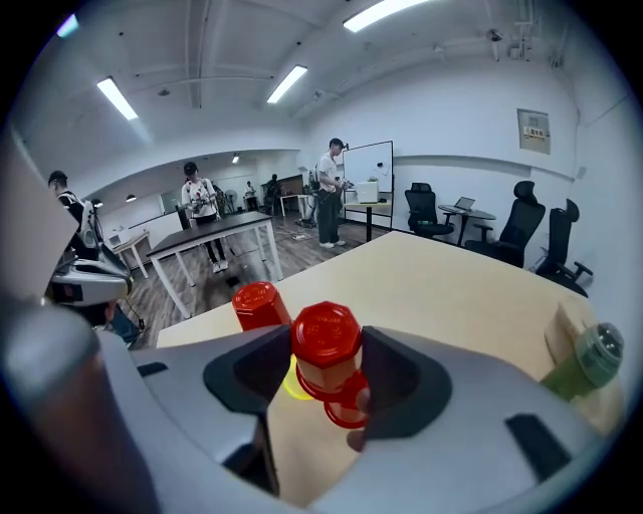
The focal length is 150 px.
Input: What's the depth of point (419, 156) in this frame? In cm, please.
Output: 203.2 cm
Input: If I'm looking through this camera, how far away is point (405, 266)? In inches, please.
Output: 17.8 in
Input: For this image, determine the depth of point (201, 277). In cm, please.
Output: 188.1 cm
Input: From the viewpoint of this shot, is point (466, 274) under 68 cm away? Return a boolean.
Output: True
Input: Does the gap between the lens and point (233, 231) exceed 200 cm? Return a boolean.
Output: False
